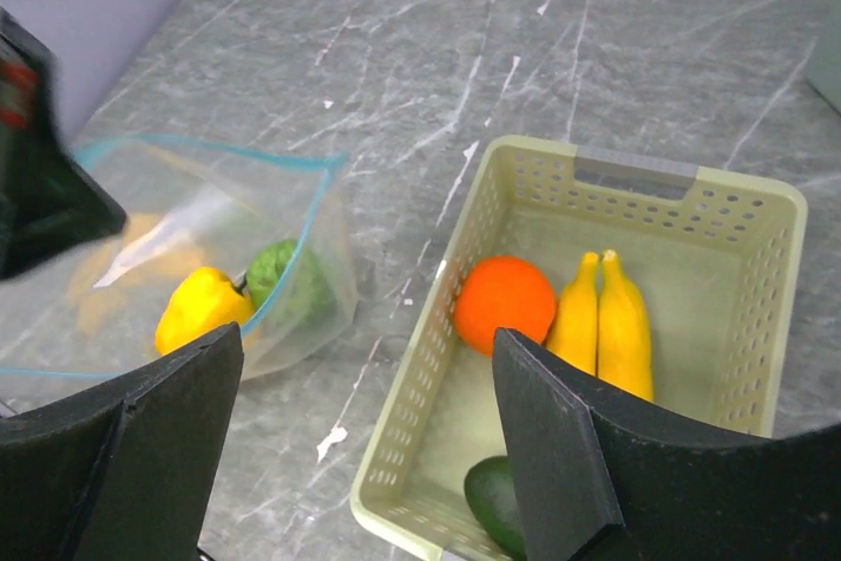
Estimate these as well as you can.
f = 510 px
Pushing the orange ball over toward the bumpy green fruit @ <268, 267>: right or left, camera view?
left

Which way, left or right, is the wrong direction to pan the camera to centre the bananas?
left

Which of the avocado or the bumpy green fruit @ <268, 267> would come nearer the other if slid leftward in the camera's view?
the avocado

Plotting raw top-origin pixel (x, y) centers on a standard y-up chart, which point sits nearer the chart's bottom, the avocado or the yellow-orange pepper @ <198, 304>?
the yellow-orange pepper

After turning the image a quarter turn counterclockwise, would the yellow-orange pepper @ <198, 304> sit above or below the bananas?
below

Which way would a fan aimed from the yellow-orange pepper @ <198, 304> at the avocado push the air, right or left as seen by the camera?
right

